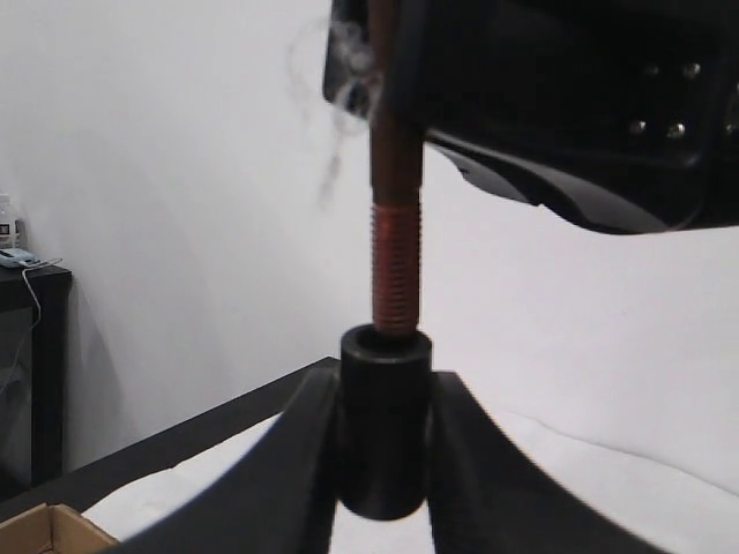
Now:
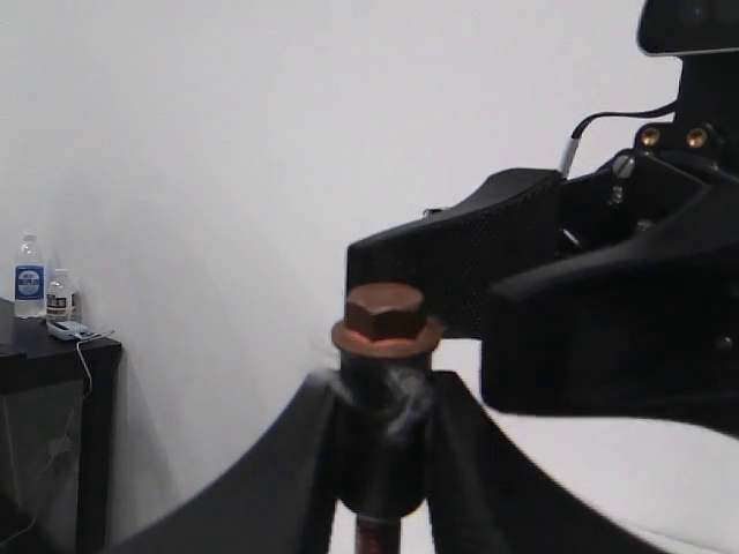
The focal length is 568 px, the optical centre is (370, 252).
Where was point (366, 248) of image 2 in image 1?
moved
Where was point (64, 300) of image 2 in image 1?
[7, 227]
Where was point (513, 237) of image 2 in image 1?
moved
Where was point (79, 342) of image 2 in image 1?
[25, 269]
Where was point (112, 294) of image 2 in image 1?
[58, 221]
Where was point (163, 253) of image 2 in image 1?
[111, 178]
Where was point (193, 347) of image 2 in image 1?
[146, 276]
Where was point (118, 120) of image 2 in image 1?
[57, 32]
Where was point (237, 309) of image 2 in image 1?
[191, 237]
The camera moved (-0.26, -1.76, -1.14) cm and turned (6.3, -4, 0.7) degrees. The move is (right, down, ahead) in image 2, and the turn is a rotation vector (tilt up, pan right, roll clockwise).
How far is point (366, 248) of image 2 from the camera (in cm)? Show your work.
Same point in image 1: it moved, so can't triangulate
Depth by eye ≈ 12.9 cm
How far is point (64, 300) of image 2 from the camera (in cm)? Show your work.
Same point in image 1: (7, 227)
Lens distortion: small
Corrected for the turn = (7, 227) rotated by (-6.3, 4, -0.7) degrees = (60, 293)
Disparity in y = 293 - 300 = -7 px, too small to triangulate
Depth by eye ≈ 152.2 cm
